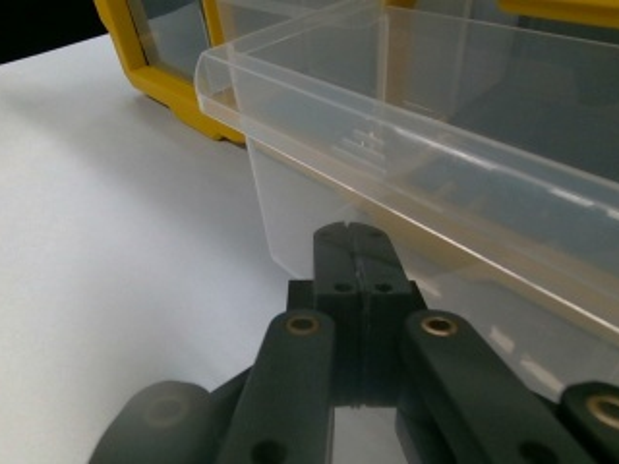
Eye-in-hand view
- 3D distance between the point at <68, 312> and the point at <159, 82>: 7.7 inches
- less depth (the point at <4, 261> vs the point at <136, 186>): the point at <4, 261>
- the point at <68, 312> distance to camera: 7.3 inches
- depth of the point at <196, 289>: 7.4 inches
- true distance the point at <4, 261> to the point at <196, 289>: 4.2 inches
